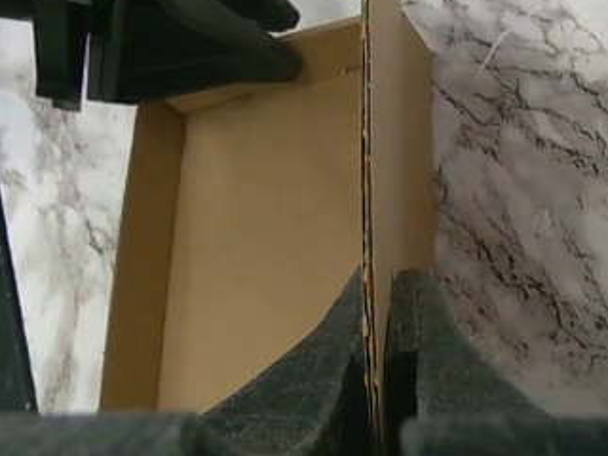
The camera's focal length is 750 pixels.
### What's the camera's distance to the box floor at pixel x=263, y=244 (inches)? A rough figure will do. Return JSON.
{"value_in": 13}

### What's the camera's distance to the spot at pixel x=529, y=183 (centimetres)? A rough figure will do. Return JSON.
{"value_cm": 27}

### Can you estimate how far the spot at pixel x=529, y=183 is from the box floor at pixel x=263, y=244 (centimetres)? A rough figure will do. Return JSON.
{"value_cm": 12}

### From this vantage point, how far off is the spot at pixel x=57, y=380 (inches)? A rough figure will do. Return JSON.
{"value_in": 17}

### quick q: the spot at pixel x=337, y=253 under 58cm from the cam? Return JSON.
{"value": true}

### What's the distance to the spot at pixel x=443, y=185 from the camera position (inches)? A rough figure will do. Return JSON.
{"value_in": 12}

